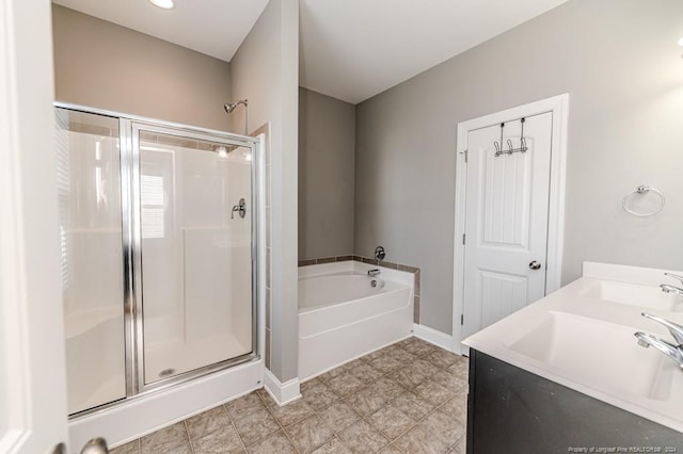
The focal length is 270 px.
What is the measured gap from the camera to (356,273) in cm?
348

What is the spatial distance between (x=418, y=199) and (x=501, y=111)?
40.0 inches

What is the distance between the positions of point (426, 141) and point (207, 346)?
8.89 feet

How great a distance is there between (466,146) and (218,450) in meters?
2.75

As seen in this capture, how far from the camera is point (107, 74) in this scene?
2.19 m

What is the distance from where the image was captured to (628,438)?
2.04 ft

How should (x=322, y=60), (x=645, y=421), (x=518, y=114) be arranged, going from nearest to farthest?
1. (x=645, y=421)
2. (x=518, y=114)
3. (x=322, y=60)

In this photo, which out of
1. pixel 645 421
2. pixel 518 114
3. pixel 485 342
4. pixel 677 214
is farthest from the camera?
pixel 518 114

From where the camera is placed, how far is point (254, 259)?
2.12 metres

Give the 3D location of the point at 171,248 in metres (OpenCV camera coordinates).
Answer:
(-1.45, 0.19, 2.34)

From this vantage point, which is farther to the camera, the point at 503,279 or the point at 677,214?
the point at 503,279

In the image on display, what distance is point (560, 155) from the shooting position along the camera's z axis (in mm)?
1875

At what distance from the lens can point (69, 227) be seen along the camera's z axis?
5.66 ft

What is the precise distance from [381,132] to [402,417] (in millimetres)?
2725

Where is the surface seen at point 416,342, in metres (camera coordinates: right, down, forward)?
(0.75, 1.15, 2.73)

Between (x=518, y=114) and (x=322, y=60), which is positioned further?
(x=322, y=60)

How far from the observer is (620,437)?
2.06 feet

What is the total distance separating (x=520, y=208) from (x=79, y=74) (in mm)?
3510

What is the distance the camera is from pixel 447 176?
2555mm

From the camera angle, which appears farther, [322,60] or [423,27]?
[322,60]

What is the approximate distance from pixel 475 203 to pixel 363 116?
182cm

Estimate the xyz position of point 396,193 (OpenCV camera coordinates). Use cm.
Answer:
(61, -37, 303)

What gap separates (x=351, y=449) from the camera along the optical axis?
148cm
